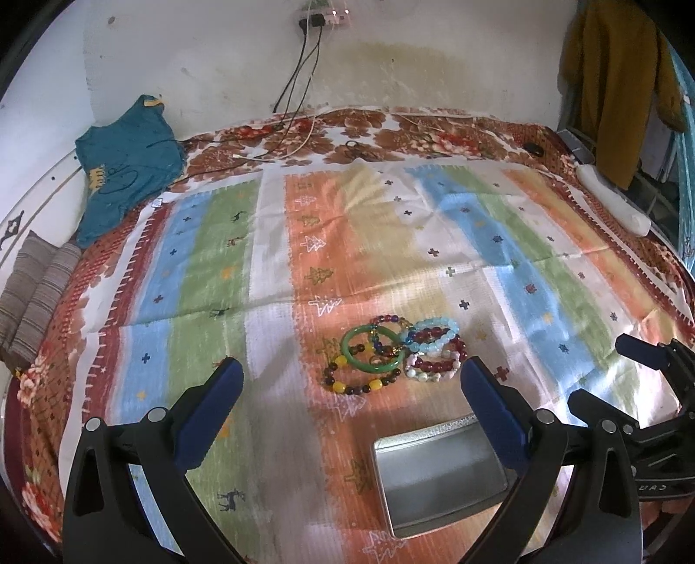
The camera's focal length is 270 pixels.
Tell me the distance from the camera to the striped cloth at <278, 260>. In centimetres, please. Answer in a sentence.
The camera is 40.9 cm from the striped cloth at <278, 260>.
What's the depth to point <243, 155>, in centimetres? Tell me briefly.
Depth: 68.0 cm.
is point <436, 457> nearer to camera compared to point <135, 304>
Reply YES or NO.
YES
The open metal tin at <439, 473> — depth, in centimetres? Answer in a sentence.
The open metal tin at <439, 473> sits about 21.1 cm away.
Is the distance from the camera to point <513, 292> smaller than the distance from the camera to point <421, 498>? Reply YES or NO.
NO
